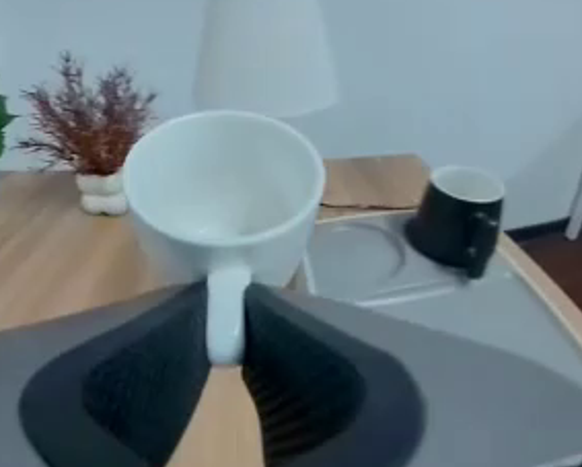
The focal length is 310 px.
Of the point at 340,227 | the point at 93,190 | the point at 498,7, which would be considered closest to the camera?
the point at 340,227

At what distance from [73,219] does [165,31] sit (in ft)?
2.438

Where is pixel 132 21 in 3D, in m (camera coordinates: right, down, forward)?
(-0.530, -0.700, 0.789)

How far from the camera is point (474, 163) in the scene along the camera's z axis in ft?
3.978

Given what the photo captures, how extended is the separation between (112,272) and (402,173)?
0.571 meters

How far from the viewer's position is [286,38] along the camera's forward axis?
304mm

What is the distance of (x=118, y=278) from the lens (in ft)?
1.276

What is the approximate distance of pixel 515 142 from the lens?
117.7 centimetres

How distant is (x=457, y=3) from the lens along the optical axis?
838 millimetres

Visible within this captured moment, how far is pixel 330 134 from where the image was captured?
3.579 ft

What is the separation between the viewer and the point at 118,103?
40.8 cm

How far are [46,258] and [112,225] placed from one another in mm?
121

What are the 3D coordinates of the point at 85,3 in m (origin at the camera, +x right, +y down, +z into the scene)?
(-0.714, -0.774, 0.722)

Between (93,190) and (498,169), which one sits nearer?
(93,190)

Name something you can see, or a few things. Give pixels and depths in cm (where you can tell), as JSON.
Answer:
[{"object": "white cup", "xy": [225, 192]}, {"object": "black cup", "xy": [459, 217], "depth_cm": 27.4}]

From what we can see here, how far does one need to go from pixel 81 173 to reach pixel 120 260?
0.570ft

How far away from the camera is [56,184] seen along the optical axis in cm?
57.6

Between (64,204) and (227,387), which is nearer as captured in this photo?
(227,387)
